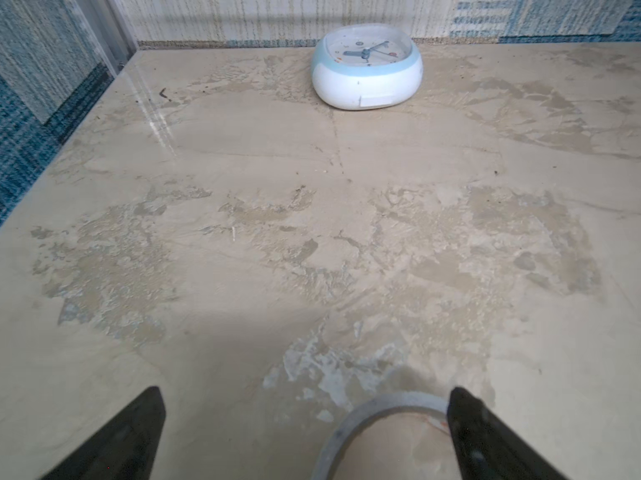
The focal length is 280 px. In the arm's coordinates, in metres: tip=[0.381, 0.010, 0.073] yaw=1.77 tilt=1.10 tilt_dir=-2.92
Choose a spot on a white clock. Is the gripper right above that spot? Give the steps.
White clock: pixel (366, 60)
Where the gripper would land: (313, 421)
Error right in the picture ≈ 0.056 m
Error up in the picture ≈ 0.272 m
Picture right, in the arm's axes = (cos(yaw), sin(yaw)) = (cos(1.77), sin(1.77)) = (-0.198, 0.980)
Picture up, in the arm's axes = (-sin(yaw), cos(yaw)) = (-0.980, -0.198)
Move = error right * picture right + error up * picture up = 0.056 * (-0.198, 0.980) + 0.272 * (-0.980, -0.198) = (-0.278, 0.001) m
New position = tip + move = (0.381, 0.010) + (-0.278, 0.001) = (0.103, 0.011) m
Distance to move = sqrt((-0.278)^2 + 0.001^2) = 0.278 m
Lined up (within 0.02 m)? 0.278 >= 0.02, so no
